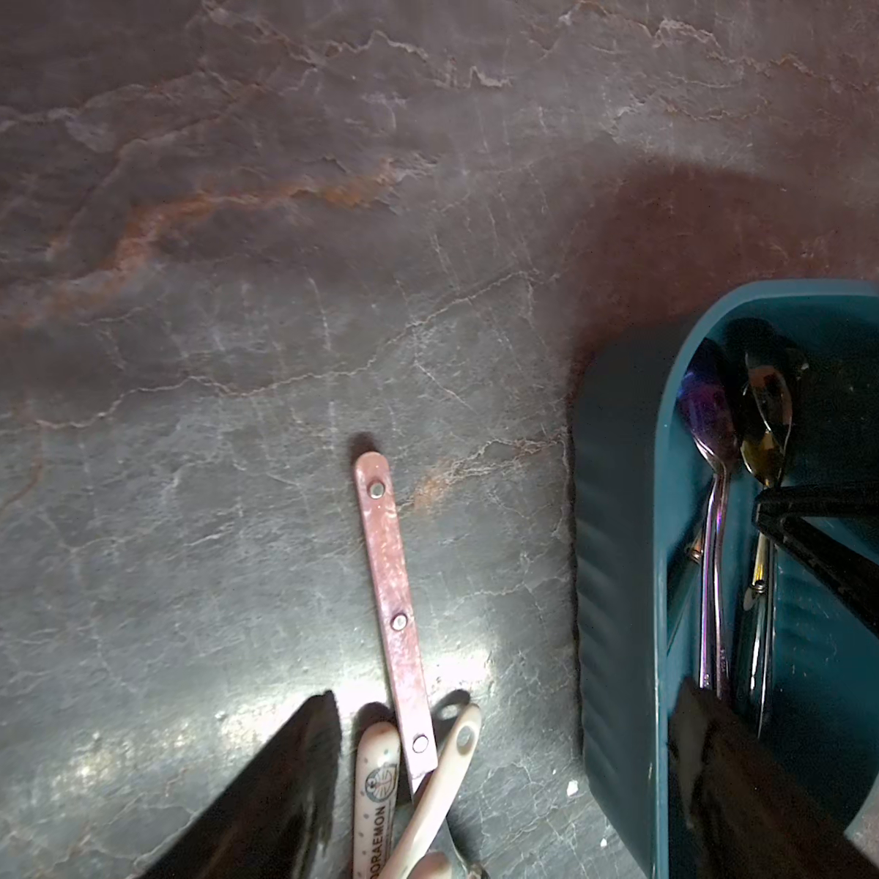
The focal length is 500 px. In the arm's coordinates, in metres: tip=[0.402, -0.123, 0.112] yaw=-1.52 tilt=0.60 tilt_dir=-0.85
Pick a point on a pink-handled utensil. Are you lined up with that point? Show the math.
Pink-handled utensil: pixel (391, 579)
Where the gripper would land if it went straight down: (389, 564)
Offset right in the picture ≈ 0.001 m
Offset up in the picture ≈ -0.005 m
Picture right, in the arm's axes = (cos(yaw), sin(yaw)) = (cos(-1.52), sin(-1.52)) = (0.051, -0.999)
Picture up, in the arm's axes = (-sin(yaw), cos(yaw)) = (0.999, 0.051)
Move = offset right × picture right + offset up × picture up = 0.001 × (0.051, -0.999) + (-0.005) × (0.999, 0.051) = (-0.005, -0.001) m
Goal = tip + move = (0.402, -0.123) + (-0.005, -0.001) = (0.397, -0.124) m
Length of the move = √((-0.005)² + (-0.001)²) = 0.005 m
Lined up (within 0.02 m)? 0.005 < 0.02, so yes
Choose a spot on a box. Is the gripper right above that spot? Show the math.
Box: pixel (618, 579)
Where the gripper would land if it went straight down: (389, 564)
Offset right in the picture ≈ 0.077 m
Offset up in the picture ≈ -0.009 m
Picture right, in the arm's axes = (cos(yaw), sin(yaw)) = (cos(-1.52), sin(-1.52)) = (0.051, -0.999)
Picture up, in the arm's axes = (-sin(yaw), cos(yaw)) = (0.999, 0.051)
Move = offset right × picture right + offset up × picture up = 0.077 × (0.051, -0.999) + (-0.009) × (0.999, 0.051) = (-0.005, -0.077) m
Goal = tip + move = (0.402, -0.123) + (-0.005, -0.077) = (0.397, -0.200) m
Length of the move = √((-0.005)² + (-0.077)²) = 0.077 m
Lined up (within 0.02 m)? 0.077 ≥ 0.02, so no
